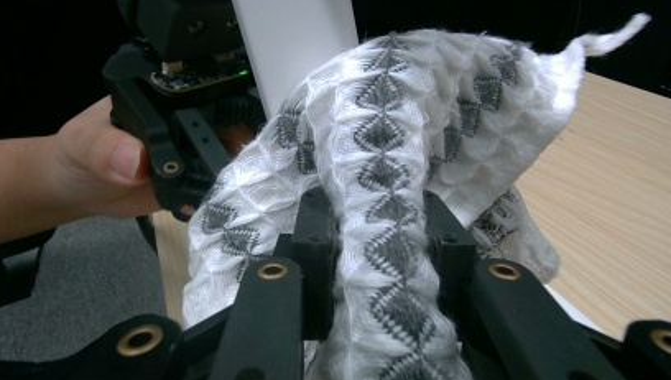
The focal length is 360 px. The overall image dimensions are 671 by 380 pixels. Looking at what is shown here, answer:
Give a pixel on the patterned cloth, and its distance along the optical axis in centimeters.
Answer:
[398,150], 7.1 centimeters

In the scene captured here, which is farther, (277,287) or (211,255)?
(211,255)

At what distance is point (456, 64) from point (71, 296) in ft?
4.11

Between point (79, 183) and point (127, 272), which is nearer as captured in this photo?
point (79, 183)

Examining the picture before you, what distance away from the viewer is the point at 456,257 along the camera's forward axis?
7.0cm

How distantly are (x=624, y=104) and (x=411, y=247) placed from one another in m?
0.52

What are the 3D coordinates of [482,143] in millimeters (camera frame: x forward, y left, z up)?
(94, -39, 12)

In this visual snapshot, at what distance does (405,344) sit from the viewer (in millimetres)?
59

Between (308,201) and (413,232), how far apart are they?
0.091ft

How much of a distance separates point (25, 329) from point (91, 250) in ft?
0.89

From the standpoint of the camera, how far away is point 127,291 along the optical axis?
39.41 inches

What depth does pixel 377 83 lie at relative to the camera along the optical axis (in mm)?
75

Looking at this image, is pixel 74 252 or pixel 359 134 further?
pixel 74 252

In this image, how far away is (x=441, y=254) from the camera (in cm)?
6.9

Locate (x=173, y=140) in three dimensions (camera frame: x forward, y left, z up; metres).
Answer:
(0.147, 0.067, 0.020)

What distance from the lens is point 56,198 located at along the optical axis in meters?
0.20

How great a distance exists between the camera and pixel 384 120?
7.2 centimetres

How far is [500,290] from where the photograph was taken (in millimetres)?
62
